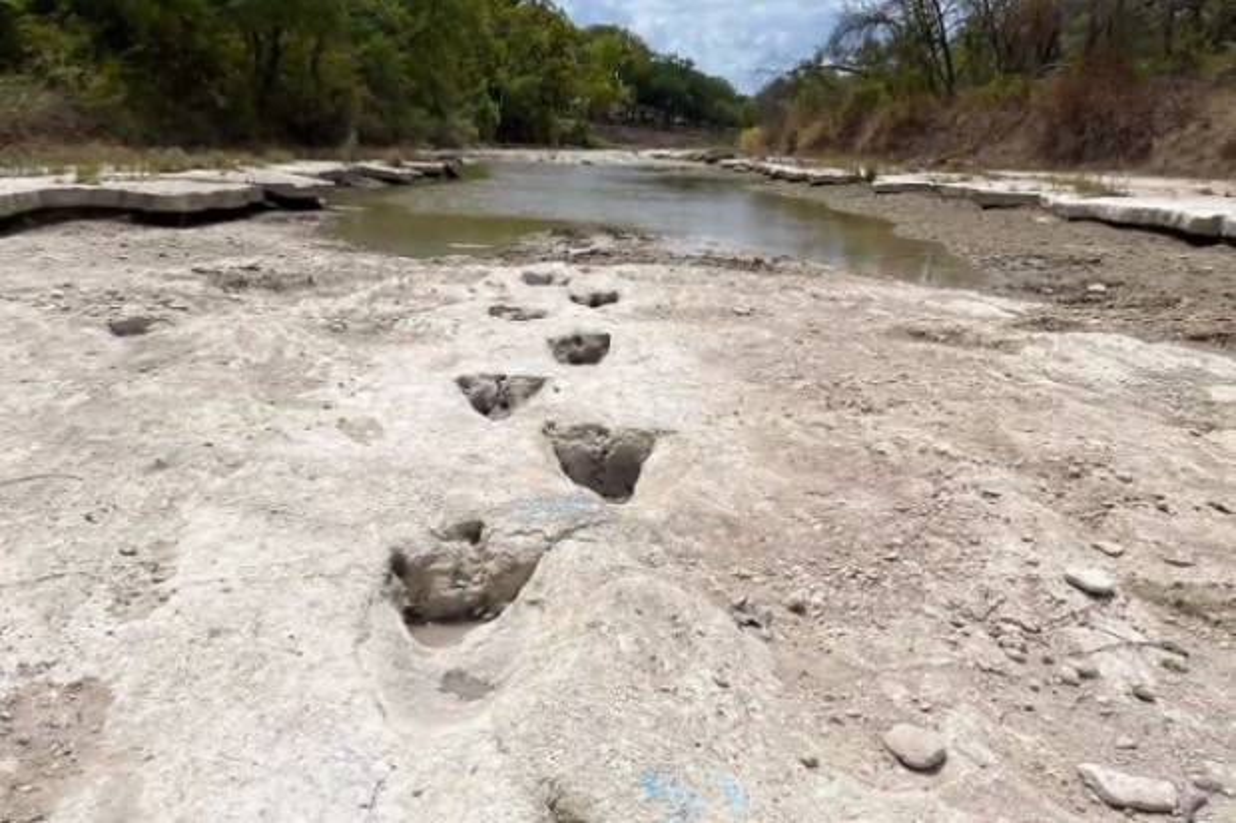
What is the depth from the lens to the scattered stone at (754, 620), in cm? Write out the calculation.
Edges: (731, 605), (771, 627)
Actual size parallel to the image plane ~ 13.4 cm
Size in the image = sqrt((771 - 731)**2 + (627 - 605)**2) = 46 px
Focal length ~ 920 px
Distance = focal length * actual size / size in the image = 920 * 13.4 / 46 = 268.0 cm
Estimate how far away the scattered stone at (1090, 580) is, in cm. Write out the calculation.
Edges: (1064, 572), (1116, 590)
Actual size parallel to the image plane ~ 17.3 cm
Size in the image = sqrt((1116 - 1064)**2 + (590 - 572)**2) = 55 px
Distance = focal length * actual size / size in the image = 920 * 17.3 / 55 = 289.4 cm
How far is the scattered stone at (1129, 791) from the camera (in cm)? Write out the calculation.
Edges: (1078, 774), (1180, 799)
Actual size parallel to the image plane ~ 23.1 cm
Size in the image = sqrt((1180 - 1078)**2 + (799 - 774)**2) = 105 px
Distance = focal length * actual size / size in the image = 920 * 23.1 / 105 = 202.4 cm
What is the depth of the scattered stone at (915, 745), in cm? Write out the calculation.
Edges: (882, 737), (947, 759)
Actual size parallel to the image plane ~ 15.9 cm
Size in the image = sqrt((947 - 882)**2 + (759 - 737)**2) = 69 px
Distance = focal length * actual size / size in the image = 920 * 15.9 / 69 = 212.0 cm
